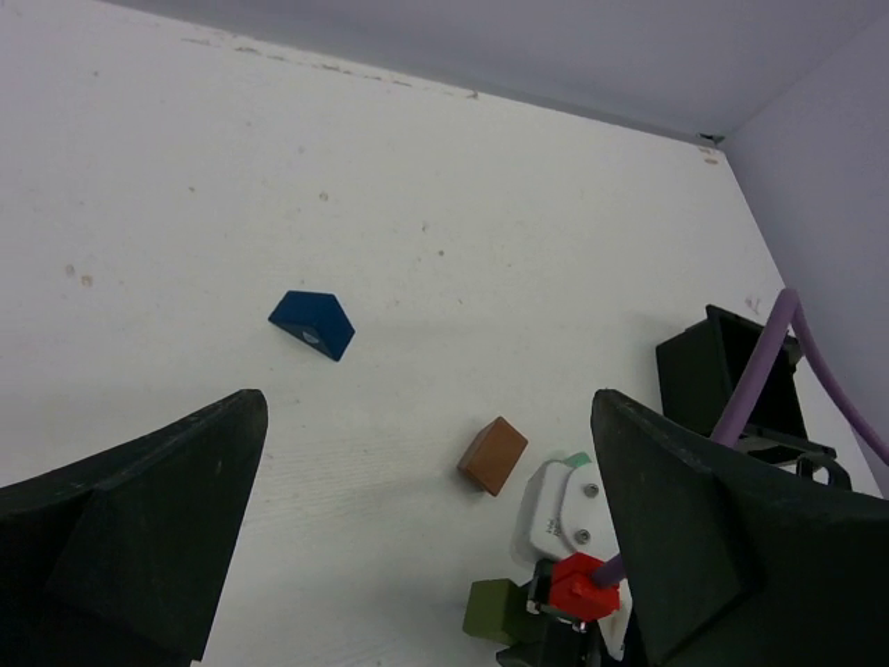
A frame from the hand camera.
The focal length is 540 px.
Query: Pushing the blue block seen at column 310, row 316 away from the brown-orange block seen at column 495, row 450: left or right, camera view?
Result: Left.
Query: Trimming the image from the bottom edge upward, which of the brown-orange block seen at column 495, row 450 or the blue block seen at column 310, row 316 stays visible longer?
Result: The blue block.
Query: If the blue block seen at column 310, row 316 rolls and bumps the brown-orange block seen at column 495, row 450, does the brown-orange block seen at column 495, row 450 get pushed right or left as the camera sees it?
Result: Right.
